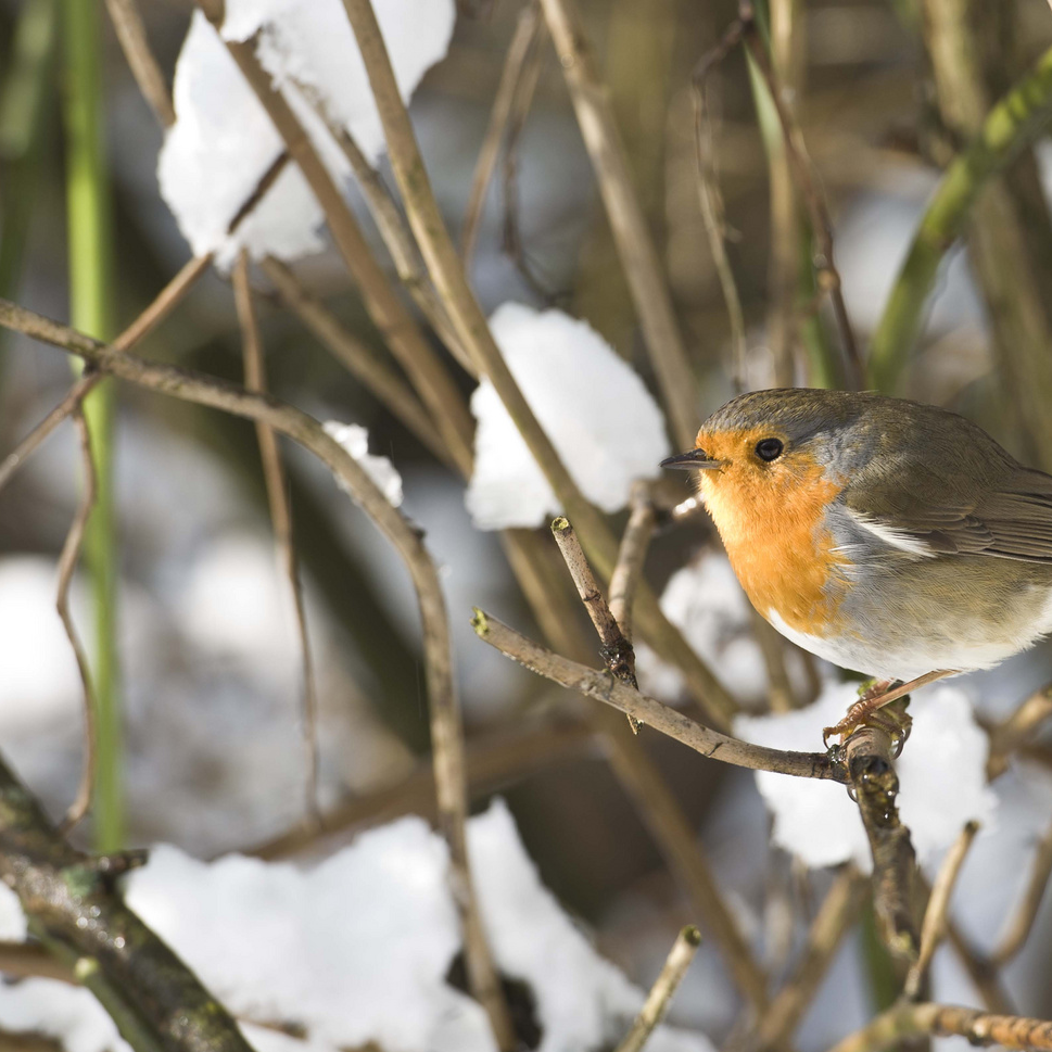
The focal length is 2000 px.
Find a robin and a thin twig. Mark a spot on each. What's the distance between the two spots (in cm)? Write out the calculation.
Robin: at (905, 531), depth ≈ 46.4 cm
Thin twig: at (279, 517), depth ≈ 49.9 cm
Offset in the image plane ≈ 14.9 cm
Depth offset = 49.9 − 46.4 = 3.5 cm
Distance = √(offset in the image plane² + depth offset²) = √(14.9² + 3.5²) = 15.3 cm
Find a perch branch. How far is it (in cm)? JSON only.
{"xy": [650, 709], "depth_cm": 37.4}
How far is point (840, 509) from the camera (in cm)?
46.8
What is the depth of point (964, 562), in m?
0.471
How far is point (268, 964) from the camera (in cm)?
51.8
